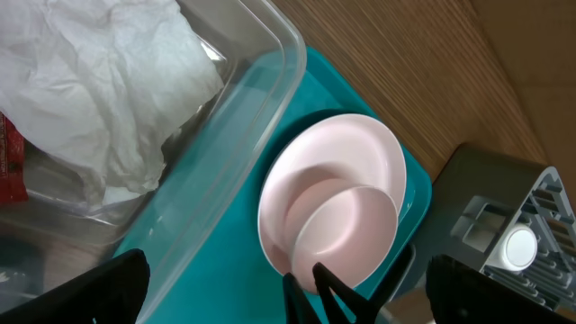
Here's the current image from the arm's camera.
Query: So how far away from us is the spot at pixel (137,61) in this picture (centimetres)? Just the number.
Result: 18.3
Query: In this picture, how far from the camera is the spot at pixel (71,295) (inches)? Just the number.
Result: 2.5
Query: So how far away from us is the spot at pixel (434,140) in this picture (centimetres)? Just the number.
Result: 38.5
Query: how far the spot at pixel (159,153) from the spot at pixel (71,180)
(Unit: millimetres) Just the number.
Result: 64
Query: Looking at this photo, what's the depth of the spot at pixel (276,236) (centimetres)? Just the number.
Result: 29.4
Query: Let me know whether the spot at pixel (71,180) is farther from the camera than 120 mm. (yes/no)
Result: yes
